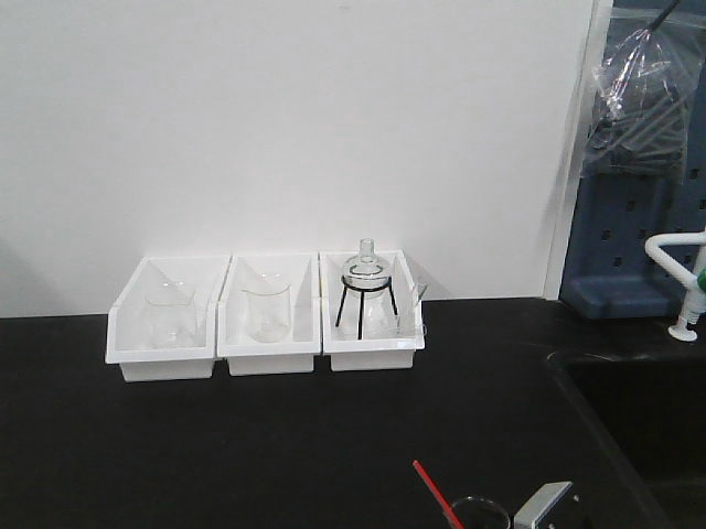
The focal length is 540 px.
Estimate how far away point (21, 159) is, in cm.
89.2
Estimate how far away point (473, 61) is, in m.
0.894
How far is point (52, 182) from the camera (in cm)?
91.0
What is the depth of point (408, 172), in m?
0.952
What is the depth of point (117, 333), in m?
0.812
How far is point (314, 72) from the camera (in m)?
0.875
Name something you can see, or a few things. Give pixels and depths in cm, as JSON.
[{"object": "white lab faucet green knobs", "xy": [677, 272], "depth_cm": 77.2}, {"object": "small glass beaker right bin", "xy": [409, 309], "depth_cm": 83.9}, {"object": "plastic bag of black pegs", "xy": [648, 68], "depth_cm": 86.8}, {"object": "blue-grey pegboard drying rack", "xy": [609, 273], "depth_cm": 104.8}]
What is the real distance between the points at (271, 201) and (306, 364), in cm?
29.7
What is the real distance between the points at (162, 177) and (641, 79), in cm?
80.3
